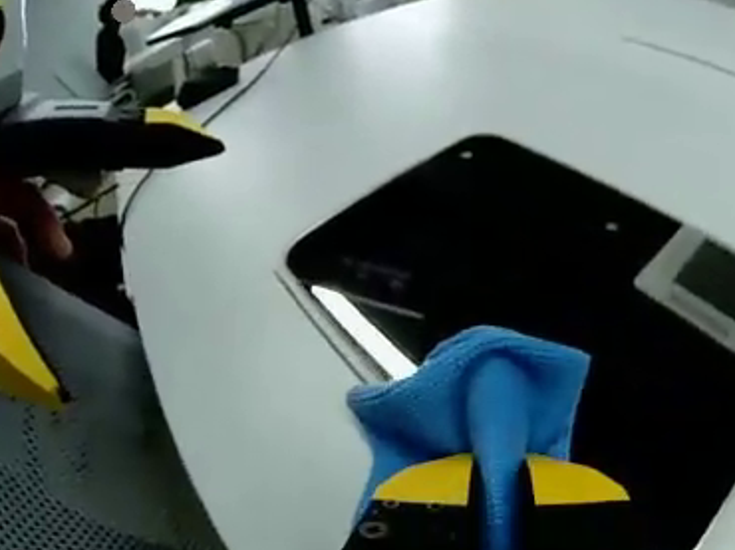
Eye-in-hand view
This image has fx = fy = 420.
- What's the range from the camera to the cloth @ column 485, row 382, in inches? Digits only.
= 4.6
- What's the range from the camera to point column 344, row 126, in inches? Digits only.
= 13.2
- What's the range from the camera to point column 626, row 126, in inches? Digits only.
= 9.7
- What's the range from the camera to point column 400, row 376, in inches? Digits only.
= 6.2
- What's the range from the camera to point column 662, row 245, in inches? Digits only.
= 6.3
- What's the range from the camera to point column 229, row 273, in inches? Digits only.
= 9.4
